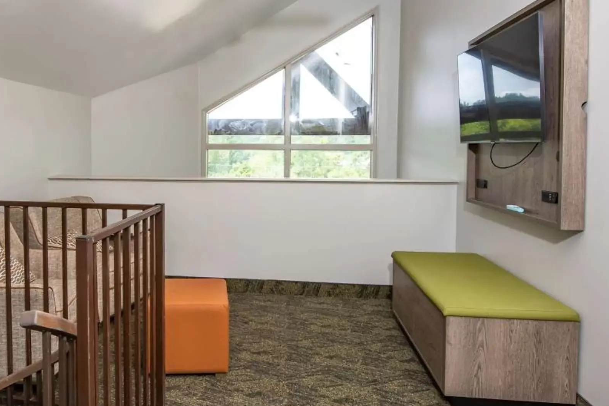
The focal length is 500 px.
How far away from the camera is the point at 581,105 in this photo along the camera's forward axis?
244 cm

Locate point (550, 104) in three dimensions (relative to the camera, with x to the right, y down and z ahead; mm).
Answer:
(1108, -473, 2545)

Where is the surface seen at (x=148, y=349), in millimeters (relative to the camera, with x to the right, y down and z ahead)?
(-674, 622, 2077)

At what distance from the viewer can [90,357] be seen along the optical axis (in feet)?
4.63

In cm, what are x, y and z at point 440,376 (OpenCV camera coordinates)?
(63, 84, 268)

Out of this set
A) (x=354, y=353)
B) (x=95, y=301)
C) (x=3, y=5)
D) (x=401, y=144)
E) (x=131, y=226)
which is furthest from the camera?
(x=401, y=144)

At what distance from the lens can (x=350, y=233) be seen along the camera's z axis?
4289 mm

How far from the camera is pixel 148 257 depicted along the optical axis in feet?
6.59

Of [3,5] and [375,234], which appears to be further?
[375,234]

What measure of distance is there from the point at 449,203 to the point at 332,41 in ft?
9.20

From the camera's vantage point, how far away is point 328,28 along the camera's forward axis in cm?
602

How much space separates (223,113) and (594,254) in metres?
4.62

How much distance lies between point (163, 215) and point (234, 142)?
425 cm

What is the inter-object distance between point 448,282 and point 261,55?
4.03m

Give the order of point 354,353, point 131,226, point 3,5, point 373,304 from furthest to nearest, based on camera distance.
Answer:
point 373,304 → point 354,353 → point 3,5 → point 131,226

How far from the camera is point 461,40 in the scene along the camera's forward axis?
12.8 ft

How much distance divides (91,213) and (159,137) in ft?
6.70

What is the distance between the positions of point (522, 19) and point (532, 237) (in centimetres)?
115

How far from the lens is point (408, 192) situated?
4262mm

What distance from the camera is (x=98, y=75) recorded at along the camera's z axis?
15.1 feet

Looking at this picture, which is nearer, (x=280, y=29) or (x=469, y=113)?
(x=469, y=113)

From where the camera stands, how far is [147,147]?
580 centimetres

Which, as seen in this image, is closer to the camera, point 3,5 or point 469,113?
point 3,5
